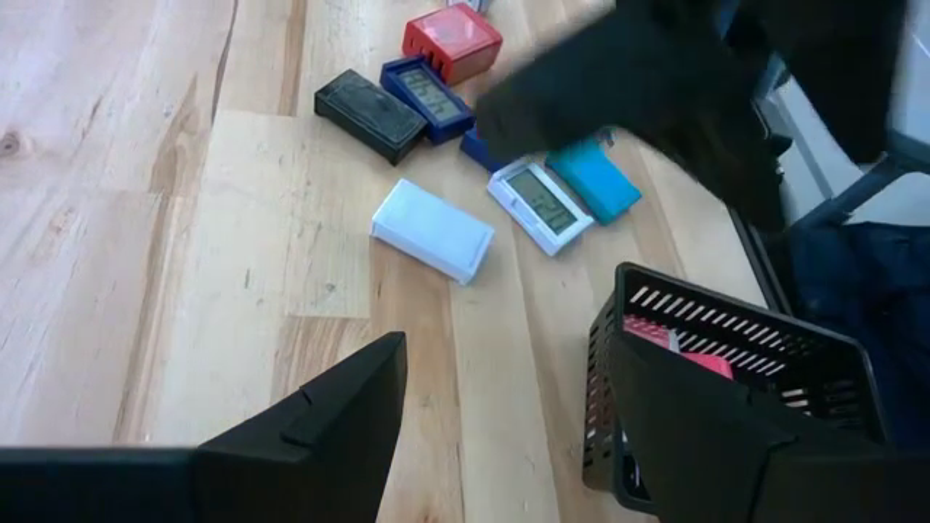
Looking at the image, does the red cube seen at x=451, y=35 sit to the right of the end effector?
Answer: no
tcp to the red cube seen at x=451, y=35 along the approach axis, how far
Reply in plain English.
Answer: Approx. 260 mm.
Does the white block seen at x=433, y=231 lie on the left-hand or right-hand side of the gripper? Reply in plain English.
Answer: Hmm, left.
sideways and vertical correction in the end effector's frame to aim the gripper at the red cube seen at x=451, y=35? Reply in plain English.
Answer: The gripper should go 24 mm to the left and 94 mm up.
